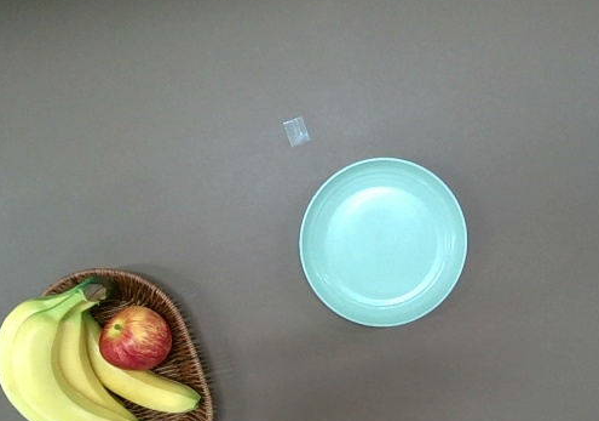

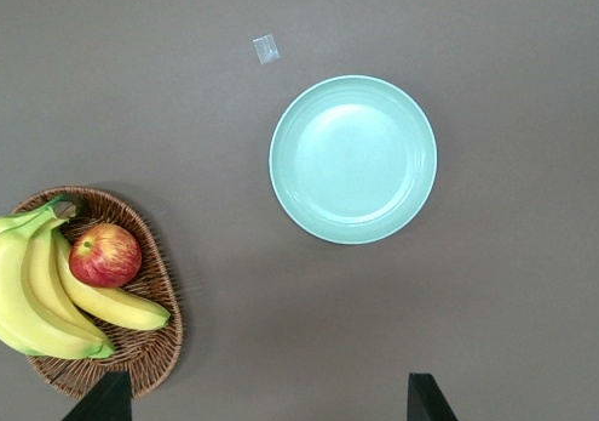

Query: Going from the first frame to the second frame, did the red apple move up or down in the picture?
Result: up
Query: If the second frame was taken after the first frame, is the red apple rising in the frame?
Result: yes
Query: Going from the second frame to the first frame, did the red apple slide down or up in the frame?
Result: down
